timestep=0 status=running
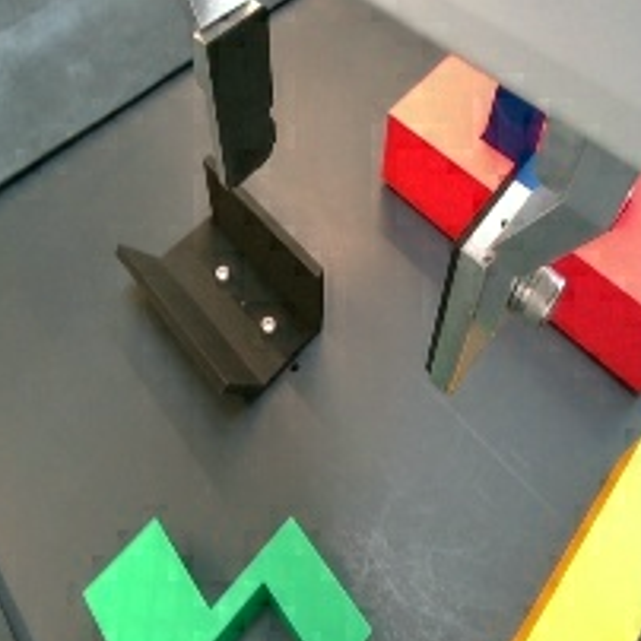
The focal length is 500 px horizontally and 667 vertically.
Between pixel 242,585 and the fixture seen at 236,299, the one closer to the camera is pixel 242,585.
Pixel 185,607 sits 24.2 cm from the camera.
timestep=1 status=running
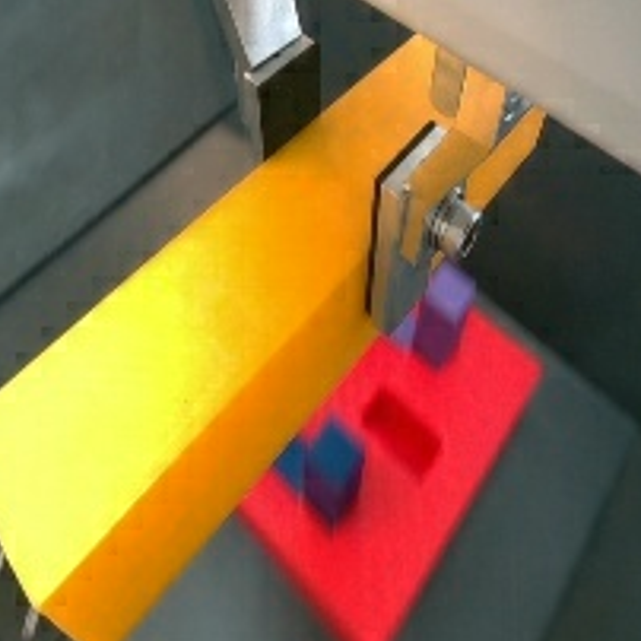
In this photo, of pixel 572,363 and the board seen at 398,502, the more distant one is pixel 572,363.
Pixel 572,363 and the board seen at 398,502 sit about 22.7 cm from each other.
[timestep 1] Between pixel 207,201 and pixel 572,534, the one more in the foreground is pixel 572,534.
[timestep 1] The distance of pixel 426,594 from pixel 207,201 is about 38.9 cm.
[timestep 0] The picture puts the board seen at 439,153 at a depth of 36.9 cm.
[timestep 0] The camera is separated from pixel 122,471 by 30.6 cm.
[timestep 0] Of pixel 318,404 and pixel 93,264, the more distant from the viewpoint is pixel 93,264.
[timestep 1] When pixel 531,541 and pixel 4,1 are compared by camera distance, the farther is pixel 4,1.
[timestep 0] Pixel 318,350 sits 34.9 cm from the camera.
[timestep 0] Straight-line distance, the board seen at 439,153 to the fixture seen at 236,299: 16.9 cm.
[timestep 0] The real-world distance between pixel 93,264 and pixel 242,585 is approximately 23.4 cm.
